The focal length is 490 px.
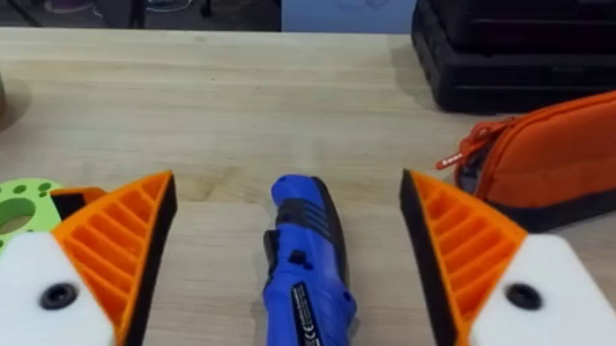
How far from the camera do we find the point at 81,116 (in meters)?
0.49

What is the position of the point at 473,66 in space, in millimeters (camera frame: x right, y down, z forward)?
(155, -100, 470)

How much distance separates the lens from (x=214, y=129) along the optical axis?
0.48 m

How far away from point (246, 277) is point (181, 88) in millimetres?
264

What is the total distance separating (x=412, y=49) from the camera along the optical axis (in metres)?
0.61

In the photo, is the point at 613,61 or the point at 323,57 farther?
the point at 323,57

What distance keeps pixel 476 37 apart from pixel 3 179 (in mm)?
441

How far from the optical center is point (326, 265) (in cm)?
31.1

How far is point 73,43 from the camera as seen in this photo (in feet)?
1.98

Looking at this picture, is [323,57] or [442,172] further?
[323,57]

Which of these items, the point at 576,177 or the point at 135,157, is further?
the point at 135,157

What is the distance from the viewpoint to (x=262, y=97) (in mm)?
519

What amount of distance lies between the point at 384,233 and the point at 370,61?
0.882 feet

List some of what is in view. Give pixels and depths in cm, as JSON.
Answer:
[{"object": "green disc", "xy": [2, 219], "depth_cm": 37.2}, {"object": "blue screwdriver", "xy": [307, 285], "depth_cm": 29.4}]

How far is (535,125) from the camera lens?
34.5 cm

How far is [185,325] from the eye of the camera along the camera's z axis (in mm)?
318

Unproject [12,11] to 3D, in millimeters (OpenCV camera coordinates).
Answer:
(-1763, -965, 2850)

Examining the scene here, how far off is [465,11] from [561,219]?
199mm
